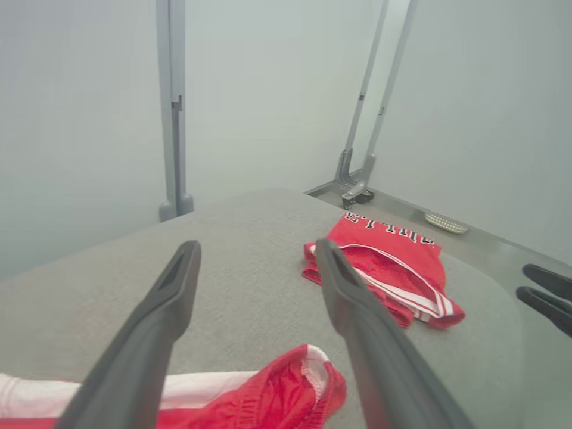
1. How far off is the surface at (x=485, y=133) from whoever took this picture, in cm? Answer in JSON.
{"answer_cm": 122.7}
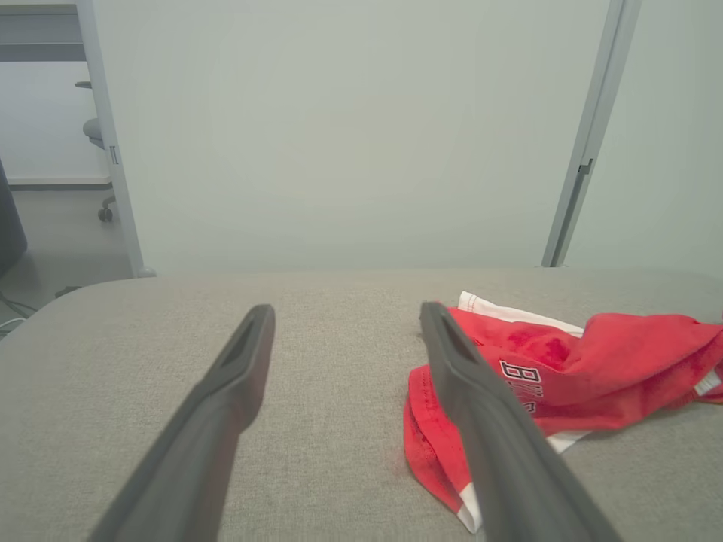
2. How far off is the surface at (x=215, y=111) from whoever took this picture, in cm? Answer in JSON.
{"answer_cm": 71.8}
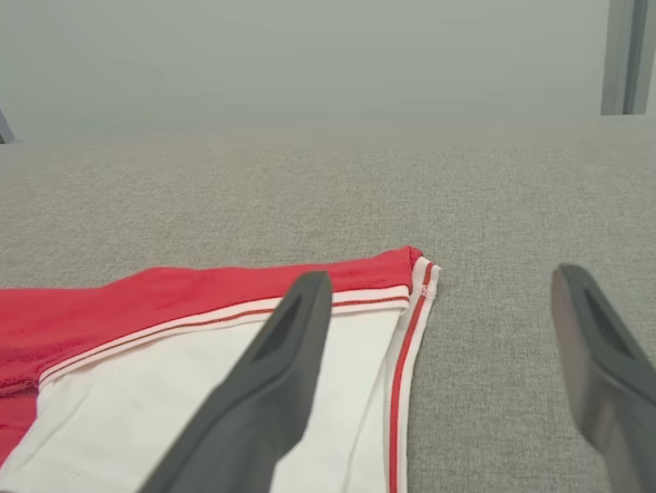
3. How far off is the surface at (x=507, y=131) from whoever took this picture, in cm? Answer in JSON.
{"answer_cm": 44.0}
